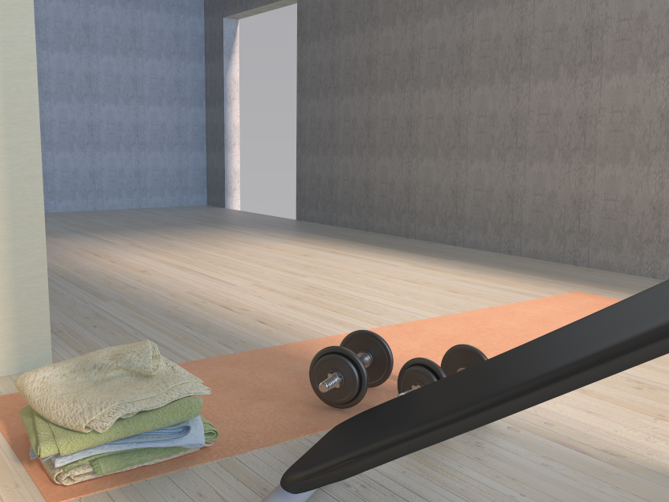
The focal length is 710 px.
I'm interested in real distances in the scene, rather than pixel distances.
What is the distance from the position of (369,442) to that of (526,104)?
12.4 ft

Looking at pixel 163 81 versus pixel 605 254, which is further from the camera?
pixel 163 81

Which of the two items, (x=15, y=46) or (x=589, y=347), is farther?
(x=15, y=46)

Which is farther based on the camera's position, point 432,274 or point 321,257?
point 321,257

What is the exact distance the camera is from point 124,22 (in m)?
7.48

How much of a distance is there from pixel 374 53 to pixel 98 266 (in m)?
2.87

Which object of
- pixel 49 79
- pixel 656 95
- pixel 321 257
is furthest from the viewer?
pixel 49 79

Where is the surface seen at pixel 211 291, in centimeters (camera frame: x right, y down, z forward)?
(-61, 20, 350)

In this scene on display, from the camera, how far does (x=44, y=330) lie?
224cm

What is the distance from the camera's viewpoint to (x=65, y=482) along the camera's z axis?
1486 mm

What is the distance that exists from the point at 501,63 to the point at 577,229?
122cm

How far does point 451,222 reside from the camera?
17.1 feet

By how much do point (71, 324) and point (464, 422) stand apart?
6.90ft

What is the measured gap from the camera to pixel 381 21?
5.64 metres

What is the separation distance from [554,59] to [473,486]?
137 inches

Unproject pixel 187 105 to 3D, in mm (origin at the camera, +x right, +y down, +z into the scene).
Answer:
(-1665, -1646, 8024)

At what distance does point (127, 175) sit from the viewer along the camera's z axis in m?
7.71

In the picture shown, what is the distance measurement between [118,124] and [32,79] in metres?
5.69

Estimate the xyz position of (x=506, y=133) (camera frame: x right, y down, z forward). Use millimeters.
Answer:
(1129, -771, 4748)

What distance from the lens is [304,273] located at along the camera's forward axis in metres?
4.01

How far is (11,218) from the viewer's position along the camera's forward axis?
2.14 m

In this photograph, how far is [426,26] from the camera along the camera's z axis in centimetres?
525

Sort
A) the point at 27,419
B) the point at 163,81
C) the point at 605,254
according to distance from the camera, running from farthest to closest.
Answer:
the point at 163,81, the point at 605,254, the point at 27,419
